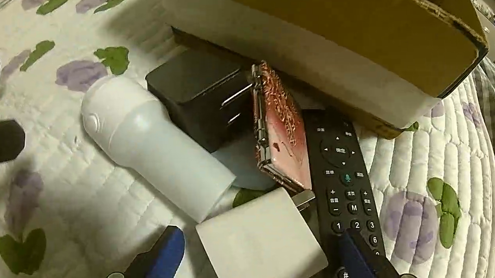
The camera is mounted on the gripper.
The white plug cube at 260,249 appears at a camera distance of 108 mm.
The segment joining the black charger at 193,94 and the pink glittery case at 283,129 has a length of 48 mm.
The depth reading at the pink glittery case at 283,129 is 122 mm.
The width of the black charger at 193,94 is 48 mm.
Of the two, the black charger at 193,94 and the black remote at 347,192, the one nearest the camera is the black charger.
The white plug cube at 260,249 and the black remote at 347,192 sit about 60 mm from each other.
